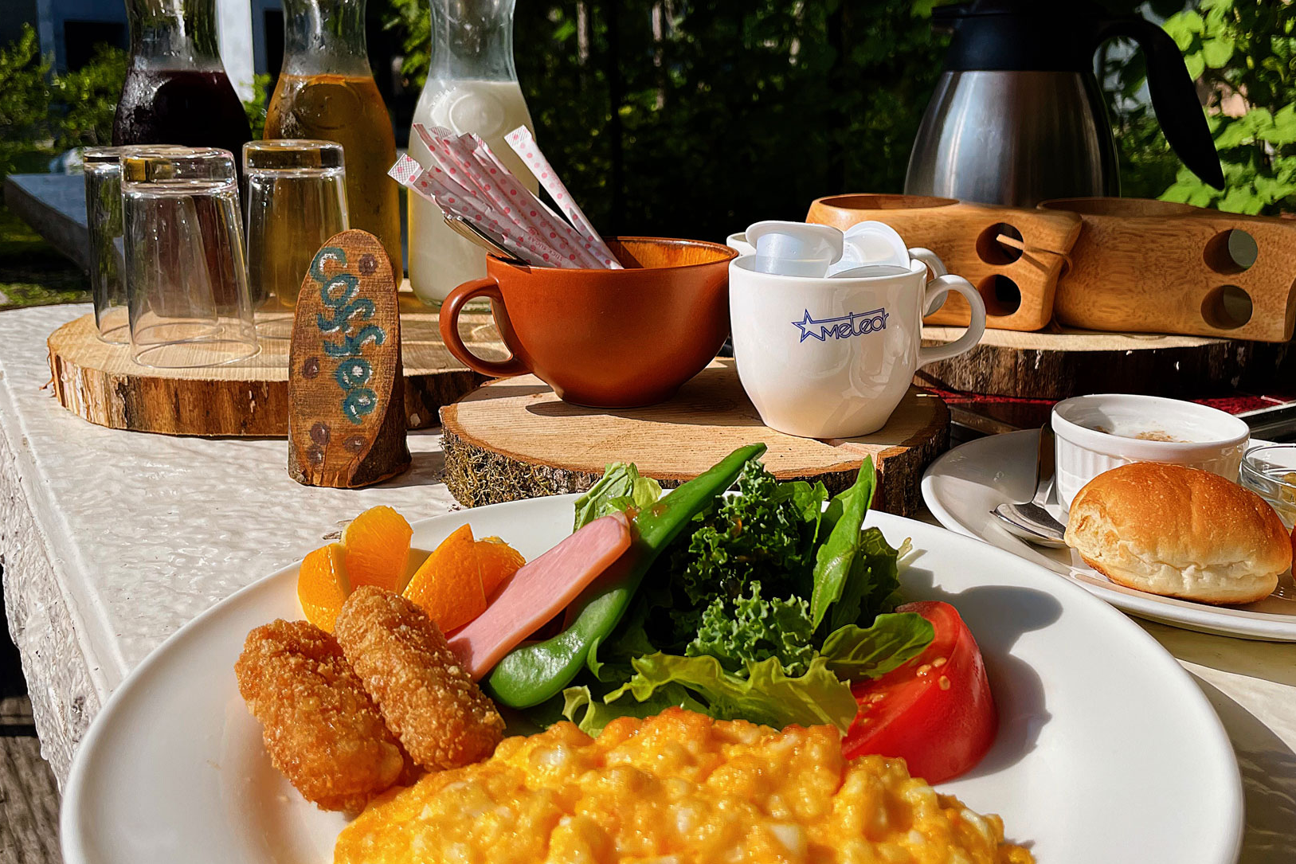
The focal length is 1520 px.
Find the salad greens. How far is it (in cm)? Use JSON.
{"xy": [751, 606], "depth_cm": 39.1}
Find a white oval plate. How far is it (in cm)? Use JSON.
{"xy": [1047, 759], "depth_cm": 37.2}
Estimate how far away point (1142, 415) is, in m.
0.530
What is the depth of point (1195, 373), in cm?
68.8
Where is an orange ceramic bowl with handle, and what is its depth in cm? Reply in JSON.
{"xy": [604, 319], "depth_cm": 56.8}
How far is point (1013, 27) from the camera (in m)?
0.760
